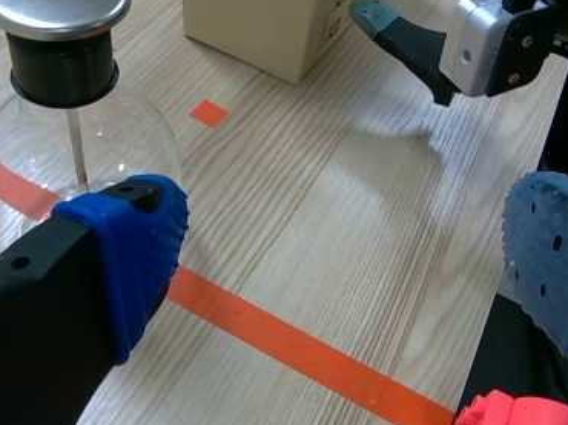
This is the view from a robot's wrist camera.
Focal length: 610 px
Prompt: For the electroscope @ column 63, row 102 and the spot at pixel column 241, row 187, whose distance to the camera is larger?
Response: the spot at pixel column 241, row 187

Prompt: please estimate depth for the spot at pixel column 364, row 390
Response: 294 millimetres

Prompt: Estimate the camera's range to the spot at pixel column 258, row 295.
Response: 319 millimetres

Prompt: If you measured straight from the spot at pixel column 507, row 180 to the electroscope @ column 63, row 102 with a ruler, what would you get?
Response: 281 millimetres

